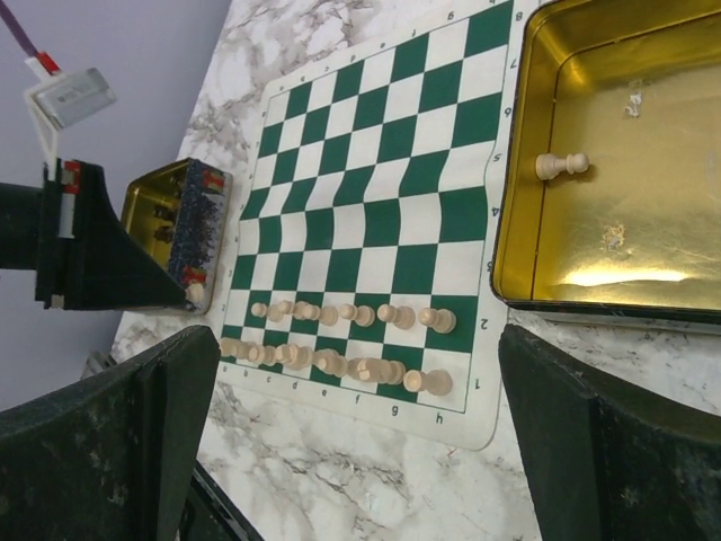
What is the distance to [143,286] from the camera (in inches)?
14.58

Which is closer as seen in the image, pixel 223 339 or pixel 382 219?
pixel 382 219

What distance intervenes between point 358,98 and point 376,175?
91 mm

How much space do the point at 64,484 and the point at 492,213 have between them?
0.285m

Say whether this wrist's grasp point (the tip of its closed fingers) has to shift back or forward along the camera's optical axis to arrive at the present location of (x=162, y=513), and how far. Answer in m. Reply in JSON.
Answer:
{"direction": "back", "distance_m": 0.038}

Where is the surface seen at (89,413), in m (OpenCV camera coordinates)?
(-0.047, 0.025, 0.085)

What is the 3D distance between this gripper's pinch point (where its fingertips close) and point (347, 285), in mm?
248

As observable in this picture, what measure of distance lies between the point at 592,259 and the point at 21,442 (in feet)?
0.870

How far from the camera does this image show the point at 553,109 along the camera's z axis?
0.302 metres

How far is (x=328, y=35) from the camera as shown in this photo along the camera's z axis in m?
0.505

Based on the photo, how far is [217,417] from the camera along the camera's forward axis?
48.3cm

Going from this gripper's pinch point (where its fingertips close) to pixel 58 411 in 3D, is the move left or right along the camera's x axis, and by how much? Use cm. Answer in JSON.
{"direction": "left", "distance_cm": 5.0}

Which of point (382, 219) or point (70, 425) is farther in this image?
point (382, 219)

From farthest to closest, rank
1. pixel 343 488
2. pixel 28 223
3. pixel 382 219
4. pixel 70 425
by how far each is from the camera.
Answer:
1. pixel 382 219
2. pixel 343 488
3. pixel 28 223
4. pixel 70 425

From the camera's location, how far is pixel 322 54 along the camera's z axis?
50.6cm

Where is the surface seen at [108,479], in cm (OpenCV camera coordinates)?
(-4.6, 3.8, 9.0)

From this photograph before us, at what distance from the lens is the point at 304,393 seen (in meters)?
0.404

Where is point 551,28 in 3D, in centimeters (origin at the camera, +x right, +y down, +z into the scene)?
(10.9, -13.8, 27.4)

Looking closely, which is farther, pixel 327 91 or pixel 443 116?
pixel 327 91

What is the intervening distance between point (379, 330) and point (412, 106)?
182mm

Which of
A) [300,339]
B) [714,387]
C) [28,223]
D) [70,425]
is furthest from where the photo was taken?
[300,339]

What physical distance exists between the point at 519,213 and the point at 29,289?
67.9 centimetres

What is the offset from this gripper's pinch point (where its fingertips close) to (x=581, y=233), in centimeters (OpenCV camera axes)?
(12.7, -4.1, 12.4)

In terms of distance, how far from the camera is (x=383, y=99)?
42.2 cm

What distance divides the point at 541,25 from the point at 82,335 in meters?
0.731

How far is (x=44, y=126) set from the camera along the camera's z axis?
30.5 cm

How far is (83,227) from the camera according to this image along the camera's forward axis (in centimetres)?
32.7
